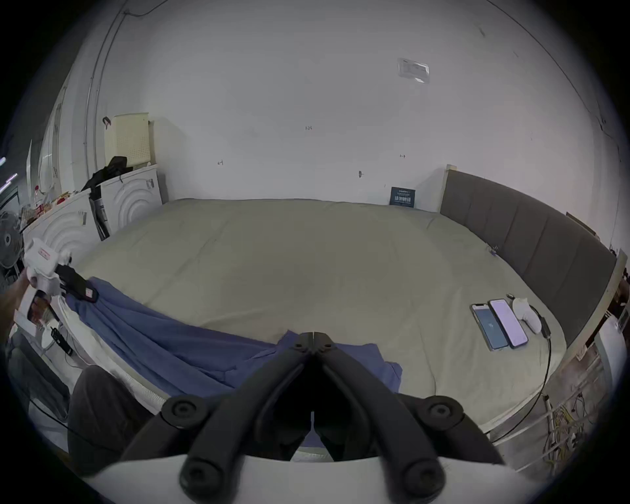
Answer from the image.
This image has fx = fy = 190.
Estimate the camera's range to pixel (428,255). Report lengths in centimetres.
56.3 centimetres

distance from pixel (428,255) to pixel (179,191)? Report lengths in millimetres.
1758 millimetres

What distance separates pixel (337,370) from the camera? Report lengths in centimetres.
6.9 centimetres

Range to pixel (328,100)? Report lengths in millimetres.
891 millimetres

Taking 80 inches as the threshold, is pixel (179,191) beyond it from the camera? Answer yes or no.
No

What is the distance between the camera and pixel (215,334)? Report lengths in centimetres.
27.3 centimetres

